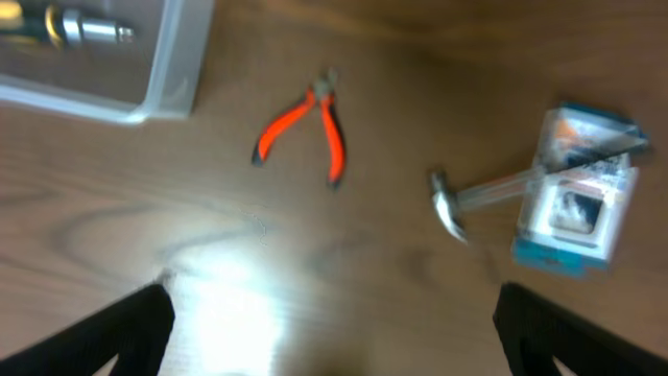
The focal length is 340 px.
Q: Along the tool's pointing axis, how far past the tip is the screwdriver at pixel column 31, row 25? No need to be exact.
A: That'd be 9 inches.
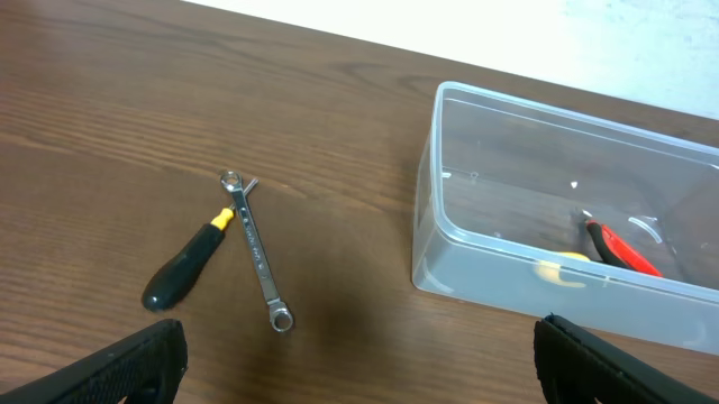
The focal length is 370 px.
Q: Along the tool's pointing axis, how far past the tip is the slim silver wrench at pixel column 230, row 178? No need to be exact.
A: That'd be 10 inches.
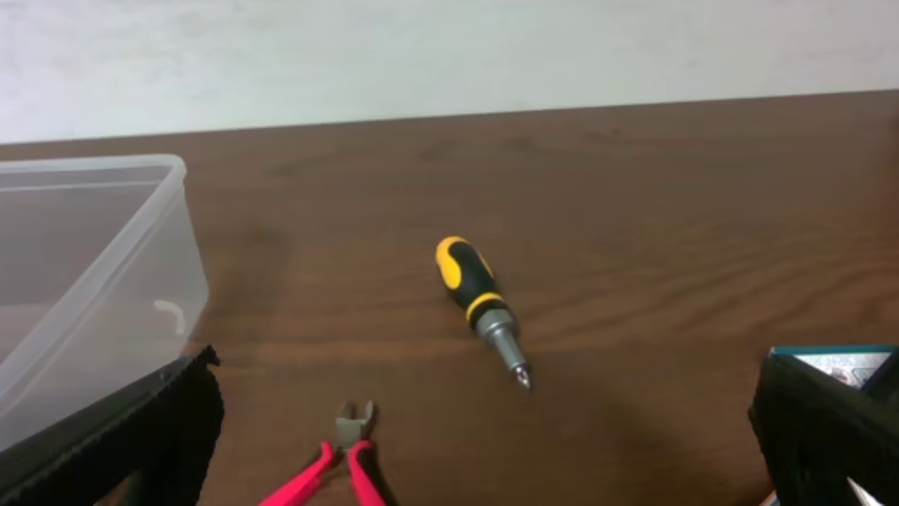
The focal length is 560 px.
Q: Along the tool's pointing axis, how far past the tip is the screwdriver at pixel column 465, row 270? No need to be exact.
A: That'd be 9 inches.
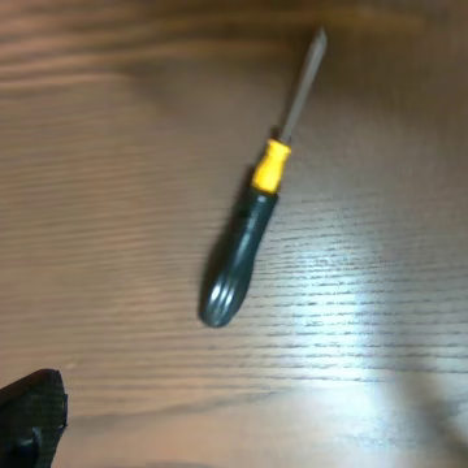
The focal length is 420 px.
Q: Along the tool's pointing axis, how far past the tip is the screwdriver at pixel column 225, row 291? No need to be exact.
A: That'd be 4 inches.
